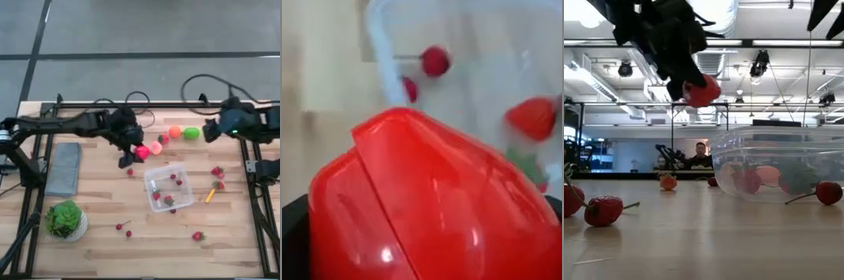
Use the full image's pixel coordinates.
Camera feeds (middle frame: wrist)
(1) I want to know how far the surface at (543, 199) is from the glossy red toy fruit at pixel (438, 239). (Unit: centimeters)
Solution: 3
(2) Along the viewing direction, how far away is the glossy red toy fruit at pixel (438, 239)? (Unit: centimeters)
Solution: 8
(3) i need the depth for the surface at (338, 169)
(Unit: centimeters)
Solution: 9
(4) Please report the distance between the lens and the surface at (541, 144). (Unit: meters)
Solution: 0.32
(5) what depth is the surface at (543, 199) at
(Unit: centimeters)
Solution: 9
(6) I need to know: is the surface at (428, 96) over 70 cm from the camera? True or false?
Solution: false
